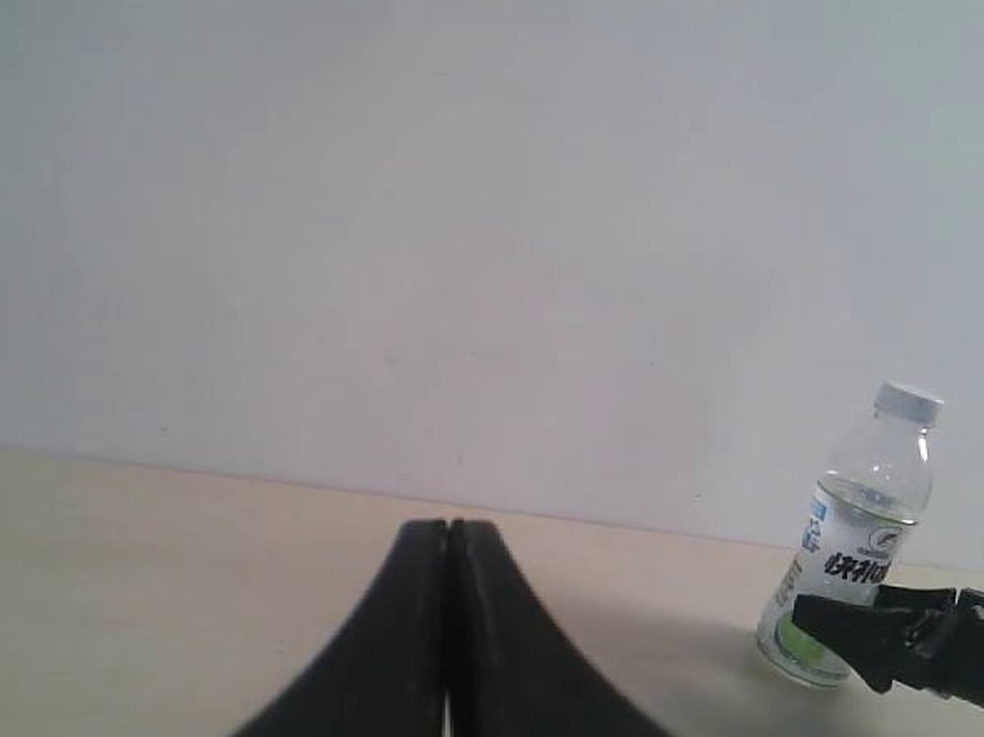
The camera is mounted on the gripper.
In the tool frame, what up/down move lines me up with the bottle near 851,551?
Down 20.3 cm
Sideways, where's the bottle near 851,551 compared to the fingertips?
Right 23.6 cm
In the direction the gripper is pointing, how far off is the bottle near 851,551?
About 31.7 cm
